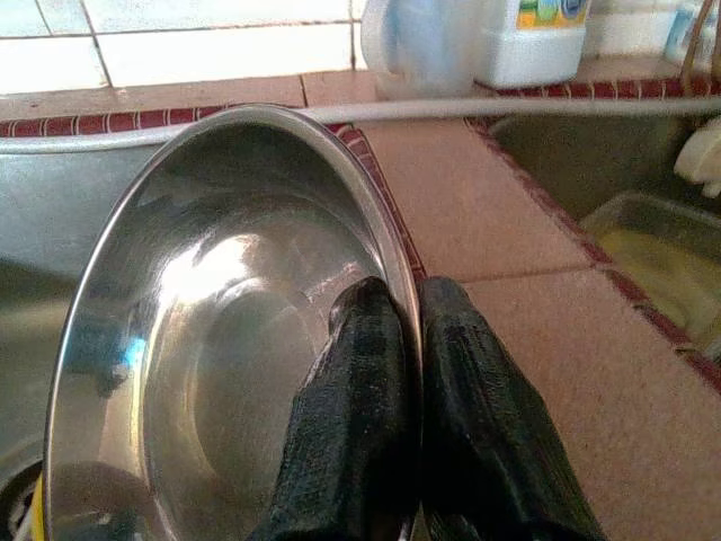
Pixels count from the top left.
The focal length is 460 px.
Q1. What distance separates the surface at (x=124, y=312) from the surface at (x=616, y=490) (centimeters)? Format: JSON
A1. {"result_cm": 18.0}

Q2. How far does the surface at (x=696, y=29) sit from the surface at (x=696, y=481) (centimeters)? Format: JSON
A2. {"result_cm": 39.1}

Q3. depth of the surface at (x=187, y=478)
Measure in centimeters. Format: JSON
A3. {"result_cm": 16.5}

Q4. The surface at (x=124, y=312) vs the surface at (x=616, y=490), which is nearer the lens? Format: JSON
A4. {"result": "surface at (x=616, y=490)"}

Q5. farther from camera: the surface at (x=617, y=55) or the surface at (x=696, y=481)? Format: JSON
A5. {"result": "surface at (x=617, y=55)"}

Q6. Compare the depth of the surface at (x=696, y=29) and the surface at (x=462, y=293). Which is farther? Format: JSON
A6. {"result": "surface at (x=696, y=29)"}

